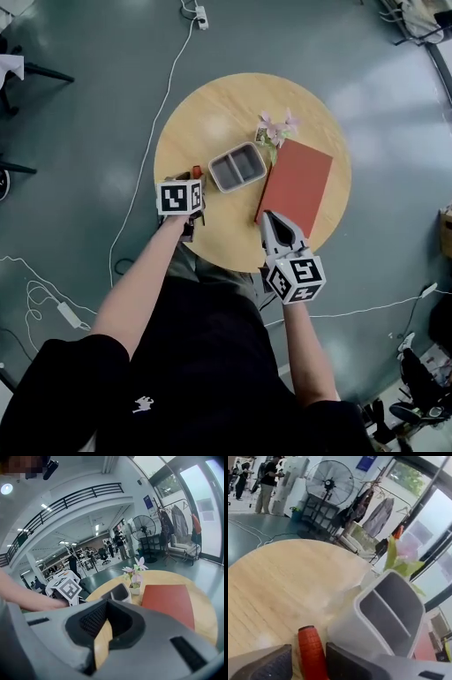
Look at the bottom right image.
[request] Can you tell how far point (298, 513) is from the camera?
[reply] Roughly 2.412 metres.
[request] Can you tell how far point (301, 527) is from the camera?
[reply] Roughly 2.394 metres.
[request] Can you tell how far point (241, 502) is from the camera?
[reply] Roughly 2.493 metres.
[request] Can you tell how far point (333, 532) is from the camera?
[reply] Roughly 2.707 metres.
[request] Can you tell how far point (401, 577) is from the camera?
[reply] Roughly 0.189 metres.
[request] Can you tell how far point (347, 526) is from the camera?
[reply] Roughly 1.923 metres.
